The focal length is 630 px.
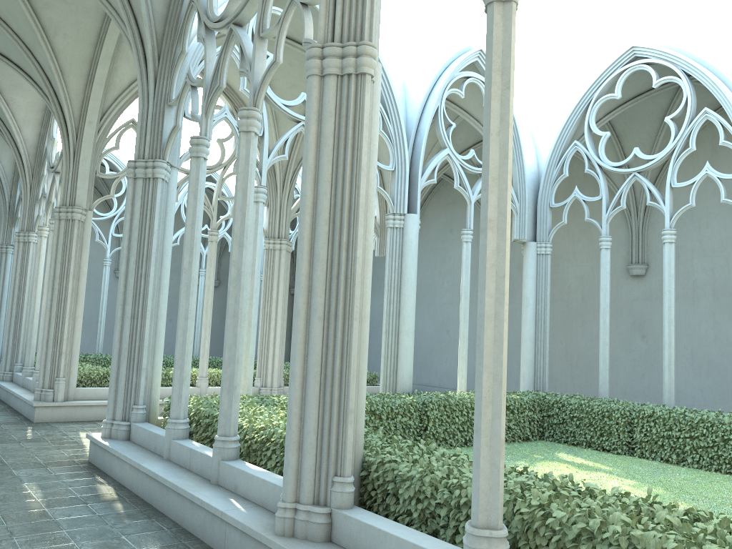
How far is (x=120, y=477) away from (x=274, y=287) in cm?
784

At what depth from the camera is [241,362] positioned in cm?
625

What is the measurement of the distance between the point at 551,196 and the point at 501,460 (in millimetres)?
11072

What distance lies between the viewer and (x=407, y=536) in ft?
13.0

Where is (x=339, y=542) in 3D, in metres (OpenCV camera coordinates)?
(-0.18, 1.86, 4.41)

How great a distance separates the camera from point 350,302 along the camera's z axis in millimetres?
4689

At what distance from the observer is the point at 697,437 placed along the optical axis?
9878 mm

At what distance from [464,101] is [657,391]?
8.54 meters

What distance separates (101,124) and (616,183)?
12.5m

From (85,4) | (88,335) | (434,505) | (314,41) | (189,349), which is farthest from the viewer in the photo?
(88,335)

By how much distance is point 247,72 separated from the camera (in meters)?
6.68

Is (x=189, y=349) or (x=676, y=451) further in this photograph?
(x=676, y=451)

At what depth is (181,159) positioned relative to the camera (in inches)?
354

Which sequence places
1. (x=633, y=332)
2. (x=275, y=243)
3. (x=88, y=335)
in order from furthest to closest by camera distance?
(x=88, y=335)
(x=633, y=332)
(x=275, y=243)

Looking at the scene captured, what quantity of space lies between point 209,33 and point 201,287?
16.0 meters

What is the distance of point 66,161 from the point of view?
12.4 metres

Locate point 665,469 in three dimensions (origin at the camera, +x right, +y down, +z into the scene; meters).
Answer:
(4.52, 2.94, 9.58)

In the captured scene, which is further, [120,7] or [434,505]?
[120,7]

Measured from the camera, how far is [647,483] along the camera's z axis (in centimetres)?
838

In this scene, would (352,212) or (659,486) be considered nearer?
(352,212)

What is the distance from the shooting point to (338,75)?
4923 millimetres

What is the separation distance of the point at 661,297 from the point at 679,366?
1745 mm

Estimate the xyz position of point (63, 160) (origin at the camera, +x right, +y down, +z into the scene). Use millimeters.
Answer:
(-5917, -2234, 12420)
